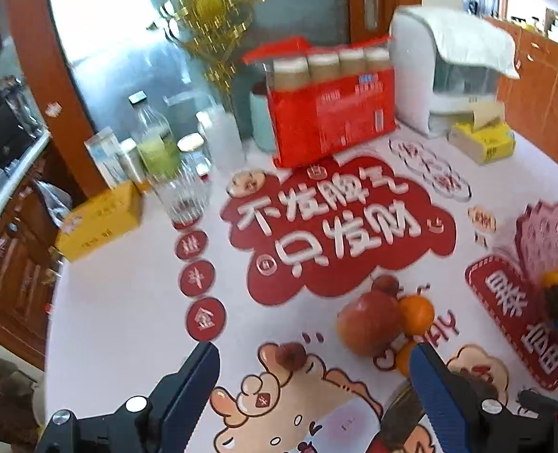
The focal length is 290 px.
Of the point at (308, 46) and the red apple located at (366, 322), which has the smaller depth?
The red apple located at (366, 322).
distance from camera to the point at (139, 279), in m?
0.401 meters.
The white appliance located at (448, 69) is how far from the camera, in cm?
44.5 centimeters.
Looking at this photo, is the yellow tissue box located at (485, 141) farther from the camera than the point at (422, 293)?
Yep.
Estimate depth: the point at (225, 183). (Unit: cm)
52.8 centimeters.
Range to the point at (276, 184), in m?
0.498 meters.
